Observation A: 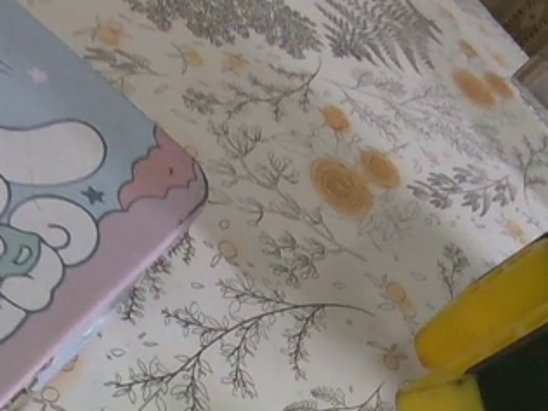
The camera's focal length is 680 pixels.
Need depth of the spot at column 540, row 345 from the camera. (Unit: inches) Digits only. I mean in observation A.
7.1

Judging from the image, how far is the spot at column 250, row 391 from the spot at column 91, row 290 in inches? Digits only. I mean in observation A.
4.6

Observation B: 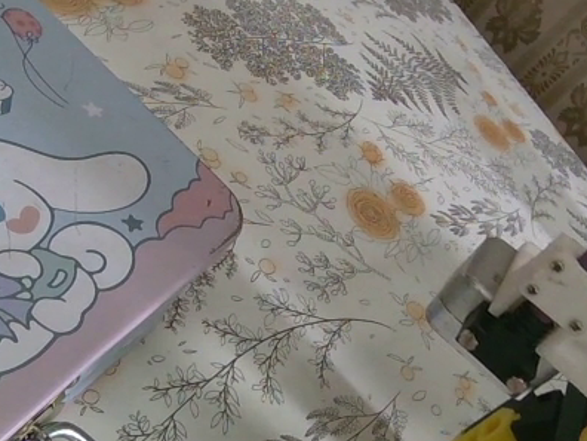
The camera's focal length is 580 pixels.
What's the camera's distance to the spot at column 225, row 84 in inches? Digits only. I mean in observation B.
13.8

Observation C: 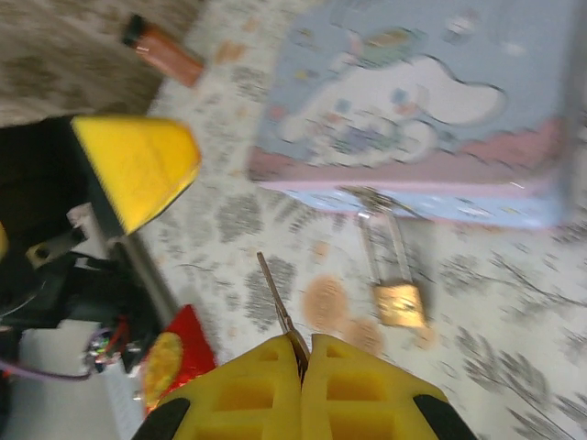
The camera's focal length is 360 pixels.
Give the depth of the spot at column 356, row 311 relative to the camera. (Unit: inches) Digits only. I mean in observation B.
11.7

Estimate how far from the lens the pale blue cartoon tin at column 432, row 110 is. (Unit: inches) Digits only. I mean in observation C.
6.3

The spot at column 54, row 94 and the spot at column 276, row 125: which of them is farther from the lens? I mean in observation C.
spot at column 54, row 94

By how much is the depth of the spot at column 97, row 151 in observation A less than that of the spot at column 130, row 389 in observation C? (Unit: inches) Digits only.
8.4

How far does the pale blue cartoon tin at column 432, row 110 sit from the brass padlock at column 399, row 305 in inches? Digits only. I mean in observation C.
4.2

